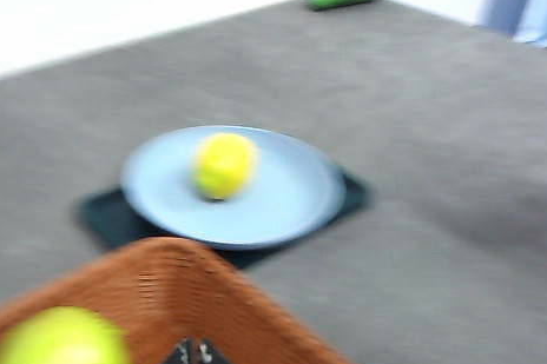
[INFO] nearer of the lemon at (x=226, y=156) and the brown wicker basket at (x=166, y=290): brown wicker basket
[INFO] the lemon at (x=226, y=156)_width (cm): 5.6
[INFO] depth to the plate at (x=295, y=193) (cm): 54.5
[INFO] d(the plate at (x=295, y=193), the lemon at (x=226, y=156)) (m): 0.089
